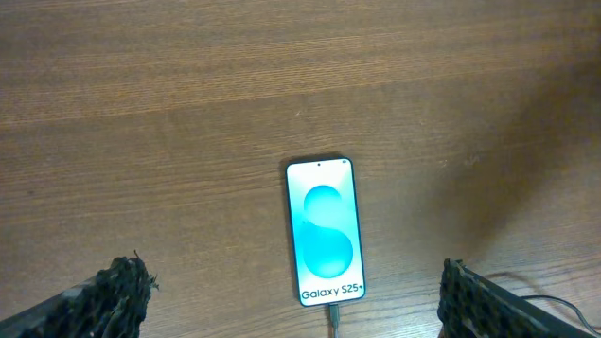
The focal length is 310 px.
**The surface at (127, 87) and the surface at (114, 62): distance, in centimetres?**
About 3.1 cm.

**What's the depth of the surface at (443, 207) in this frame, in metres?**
About 0.367 m.

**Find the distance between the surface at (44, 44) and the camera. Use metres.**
About 0.318 m.

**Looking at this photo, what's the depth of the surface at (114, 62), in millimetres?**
About 327 mm.

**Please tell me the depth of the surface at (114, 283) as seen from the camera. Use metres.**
About 0.078 m.

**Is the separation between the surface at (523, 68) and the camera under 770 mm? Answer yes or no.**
Yes.

